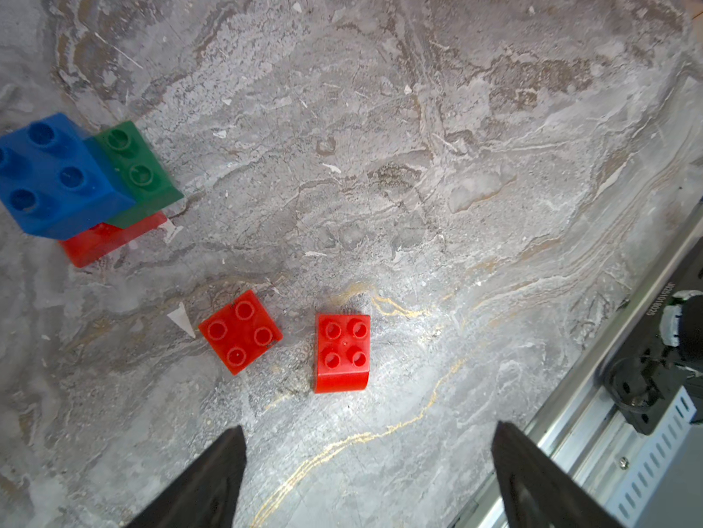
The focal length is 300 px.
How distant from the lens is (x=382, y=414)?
197 mm

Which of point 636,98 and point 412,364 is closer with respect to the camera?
point 412,364

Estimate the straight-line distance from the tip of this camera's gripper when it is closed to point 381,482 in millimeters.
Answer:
133

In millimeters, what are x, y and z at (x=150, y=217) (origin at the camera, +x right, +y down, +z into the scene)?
(-103, -22, 159)

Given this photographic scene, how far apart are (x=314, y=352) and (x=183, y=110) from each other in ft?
0.51

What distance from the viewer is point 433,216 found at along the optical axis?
0.21 m

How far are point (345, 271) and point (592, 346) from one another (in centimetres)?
22.9

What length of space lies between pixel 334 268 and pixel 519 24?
0.25m

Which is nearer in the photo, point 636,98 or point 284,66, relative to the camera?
point 284,66

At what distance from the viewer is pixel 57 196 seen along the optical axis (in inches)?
4.57

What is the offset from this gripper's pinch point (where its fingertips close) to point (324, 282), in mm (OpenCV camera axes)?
(-23, -41, 100)

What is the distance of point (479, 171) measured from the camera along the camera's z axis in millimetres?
226

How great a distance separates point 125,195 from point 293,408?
136 millimetres

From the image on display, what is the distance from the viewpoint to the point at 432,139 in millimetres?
217

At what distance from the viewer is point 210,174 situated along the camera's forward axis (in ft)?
0.59

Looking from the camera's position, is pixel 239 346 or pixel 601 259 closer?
pixel 239 346

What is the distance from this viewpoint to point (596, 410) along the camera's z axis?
0.792 feet

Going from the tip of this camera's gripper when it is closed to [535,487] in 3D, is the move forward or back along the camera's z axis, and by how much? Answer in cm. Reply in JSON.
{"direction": "back", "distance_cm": 2.6}

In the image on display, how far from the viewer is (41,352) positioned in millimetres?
159

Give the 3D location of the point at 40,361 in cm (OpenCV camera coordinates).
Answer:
(-15.7, 4.6, 15.8)

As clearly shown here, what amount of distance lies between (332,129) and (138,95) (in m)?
0.11

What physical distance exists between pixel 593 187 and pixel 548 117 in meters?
0.07

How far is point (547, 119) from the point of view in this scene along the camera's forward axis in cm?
24.5

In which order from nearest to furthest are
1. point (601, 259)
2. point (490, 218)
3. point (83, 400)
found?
point (83, 400), point (490, 218), point (601, 259)

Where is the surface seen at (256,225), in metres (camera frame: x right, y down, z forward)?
(-0.057, -0.022, 0.186)

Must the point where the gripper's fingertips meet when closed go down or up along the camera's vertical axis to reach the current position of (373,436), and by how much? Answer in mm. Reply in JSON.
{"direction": "down", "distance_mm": 56}

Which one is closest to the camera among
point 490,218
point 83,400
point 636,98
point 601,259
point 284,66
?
point 83,400
